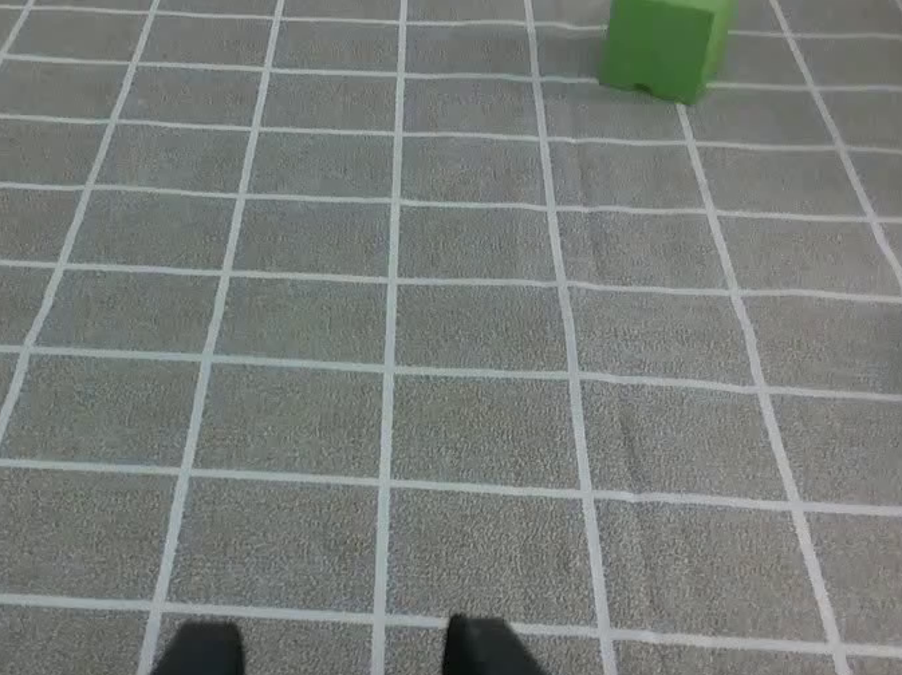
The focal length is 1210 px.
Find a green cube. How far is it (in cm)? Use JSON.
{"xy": [669, 30], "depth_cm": 41.8}
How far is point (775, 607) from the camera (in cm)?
26.4
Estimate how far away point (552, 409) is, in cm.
30.9
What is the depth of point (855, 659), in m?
0.254
